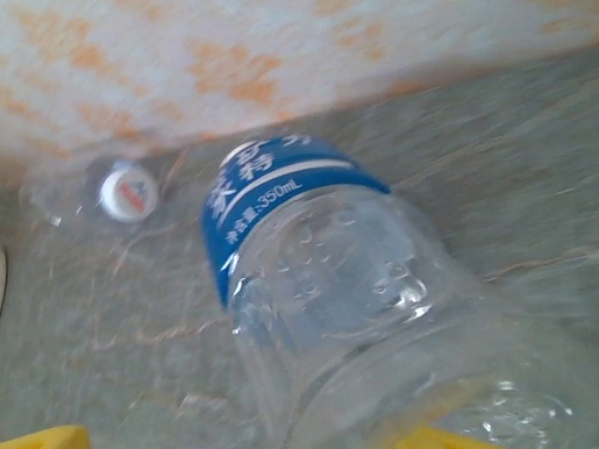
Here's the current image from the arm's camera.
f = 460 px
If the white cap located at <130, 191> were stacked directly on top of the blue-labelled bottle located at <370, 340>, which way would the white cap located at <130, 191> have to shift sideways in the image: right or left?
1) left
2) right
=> 2) right
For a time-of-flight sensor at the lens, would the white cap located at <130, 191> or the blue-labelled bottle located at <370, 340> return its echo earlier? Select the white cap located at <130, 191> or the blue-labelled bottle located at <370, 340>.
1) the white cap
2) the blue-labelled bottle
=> 2) the blue-labelled bottle
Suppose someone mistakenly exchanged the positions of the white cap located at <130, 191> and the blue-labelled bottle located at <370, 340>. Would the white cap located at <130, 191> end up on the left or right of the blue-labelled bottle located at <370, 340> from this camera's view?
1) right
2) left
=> 1) right
